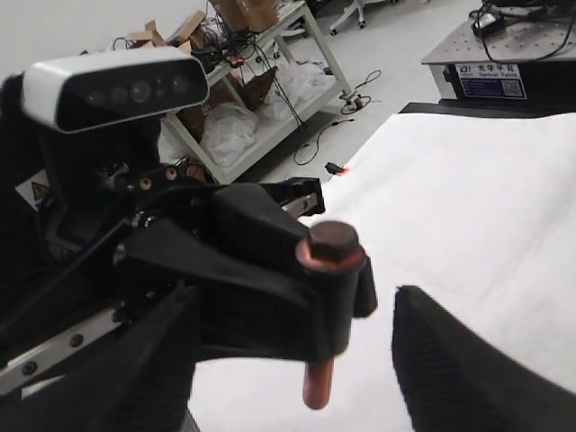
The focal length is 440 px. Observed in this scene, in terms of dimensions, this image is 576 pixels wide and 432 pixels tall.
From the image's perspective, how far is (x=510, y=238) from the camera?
50.3 centimetres

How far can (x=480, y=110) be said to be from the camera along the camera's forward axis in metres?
0.759

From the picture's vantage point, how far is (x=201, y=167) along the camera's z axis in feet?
8.326

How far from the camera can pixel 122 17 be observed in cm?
366.3

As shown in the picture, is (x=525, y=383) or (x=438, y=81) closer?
(x=525, y=383)

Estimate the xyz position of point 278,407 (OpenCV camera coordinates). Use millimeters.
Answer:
(-15, 238, 498)

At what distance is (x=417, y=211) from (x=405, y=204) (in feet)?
0.091

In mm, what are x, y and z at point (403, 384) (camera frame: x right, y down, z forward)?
(27, 46, 108)

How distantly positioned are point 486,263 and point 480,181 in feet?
0.469

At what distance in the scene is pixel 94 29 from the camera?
357.2cm

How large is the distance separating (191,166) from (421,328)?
2525 millimetres

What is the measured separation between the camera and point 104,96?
14.9cm

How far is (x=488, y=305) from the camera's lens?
1.499 ft

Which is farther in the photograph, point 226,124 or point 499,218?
point 226,124

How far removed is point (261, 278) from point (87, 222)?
0.284ft

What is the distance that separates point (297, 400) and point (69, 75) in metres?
0.445

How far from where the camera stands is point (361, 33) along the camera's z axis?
11.964ft

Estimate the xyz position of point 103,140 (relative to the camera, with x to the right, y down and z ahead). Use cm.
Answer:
(-7.6, -2.2, 17.7)

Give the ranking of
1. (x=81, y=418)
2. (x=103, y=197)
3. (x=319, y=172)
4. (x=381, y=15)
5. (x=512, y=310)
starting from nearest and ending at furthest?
(x=81, y=418), (x=103, y=197), (x=512, y=310), (x=319, y=172), (x=381, y=15)

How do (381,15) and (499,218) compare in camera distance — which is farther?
(381,15)

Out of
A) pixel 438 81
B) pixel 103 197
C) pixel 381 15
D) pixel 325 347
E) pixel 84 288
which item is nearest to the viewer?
pixel 325 347

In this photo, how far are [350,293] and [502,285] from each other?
1.286 ft

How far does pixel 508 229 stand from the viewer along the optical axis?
515mm
